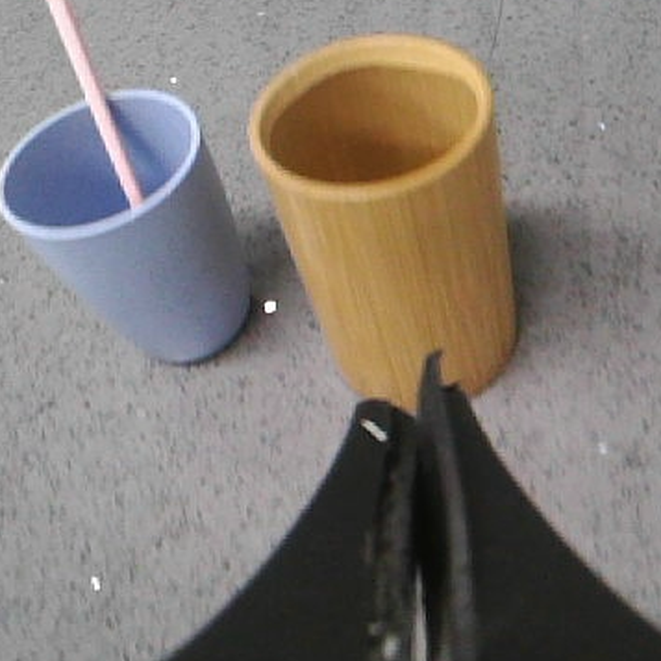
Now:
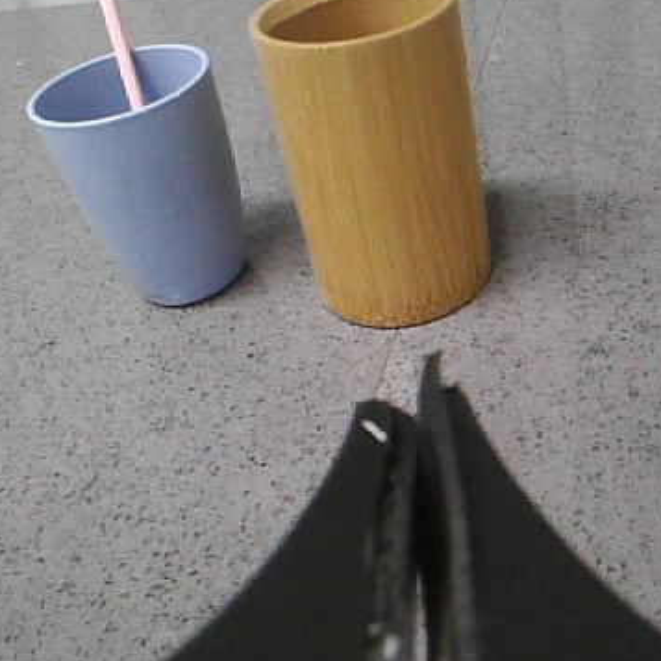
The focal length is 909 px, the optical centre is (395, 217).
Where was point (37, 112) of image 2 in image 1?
[9, 201]
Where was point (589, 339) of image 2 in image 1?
[624, 445]
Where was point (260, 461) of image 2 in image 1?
hidden
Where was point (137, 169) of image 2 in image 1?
[130, 266]
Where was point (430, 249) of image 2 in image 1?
[456, 352]
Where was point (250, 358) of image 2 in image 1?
[264, 442]
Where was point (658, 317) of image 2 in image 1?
out of view
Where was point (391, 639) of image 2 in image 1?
on the gripper
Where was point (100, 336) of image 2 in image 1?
[101, 398]
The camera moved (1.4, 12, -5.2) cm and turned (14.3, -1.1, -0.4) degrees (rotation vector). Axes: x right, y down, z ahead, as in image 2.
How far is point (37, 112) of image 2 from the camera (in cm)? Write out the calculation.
Same point in image 1: (9, 201)
Lens distortion: small
With the camera's turn undone = (9, 201) rotated by (-14.3, 1.1, 0.4) degrees = (19, 428)
Disparity in y = 428 − 112 = 316 px
Pixels from centre = 428 − 217 = 211 px
Depth = (focal length × move down − pixels from centre × move ahead) / disparity = (909 × 12 − 211 × (-5.2)) / 316 = (10908 − (-1097.2)) / 316 = 12005.2 / 316 = 38.0 cm
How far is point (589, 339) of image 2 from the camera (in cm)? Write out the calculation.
Same point in image 1: (624, 445)
Lens distortion: small
With the camera's turn undone = (624, 445) rotated by (-14.3, 1.1, 0.4) degrees = (665, 712)
Disparity in y = 712 − 339 = 373 px
Pixels from centre = 712 − 217 = 495 px
Depth = (focal length × move down − pixels from centre × move ahead) / disparity = (909 × 12 − 495 × (-5.2)) / 373 = (10908 − (-2574)) / 373 = 13482 / 373 = 36.1 cm
